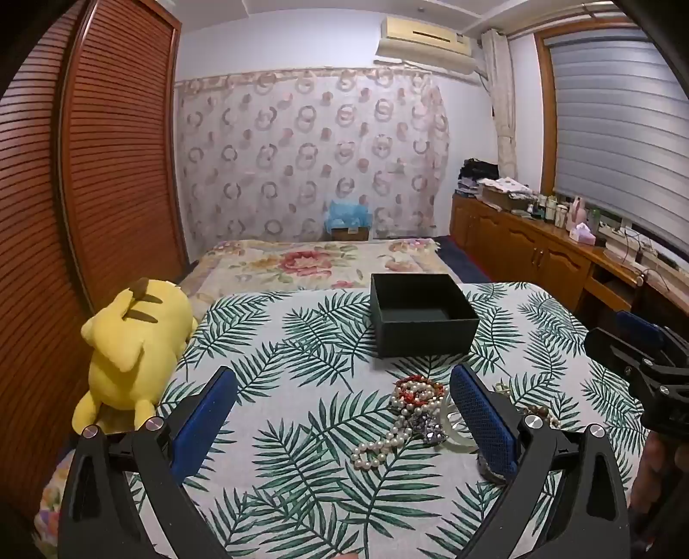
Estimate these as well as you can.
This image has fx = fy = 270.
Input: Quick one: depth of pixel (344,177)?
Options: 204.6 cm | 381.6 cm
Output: 204.6 cm
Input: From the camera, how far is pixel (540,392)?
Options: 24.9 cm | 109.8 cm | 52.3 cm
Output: 24.9 cm
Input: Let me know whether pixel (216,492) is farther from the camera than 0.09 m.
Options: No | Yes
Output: Yes
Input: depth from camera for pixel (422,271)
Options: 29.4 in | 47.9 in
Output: 47.9 in
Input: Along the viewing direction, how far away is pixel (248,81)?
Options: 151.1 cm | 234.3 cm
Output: 151.1 cm
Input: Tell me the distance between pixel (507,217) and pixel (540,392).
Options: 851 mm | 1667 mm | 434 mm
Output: 1667 mm
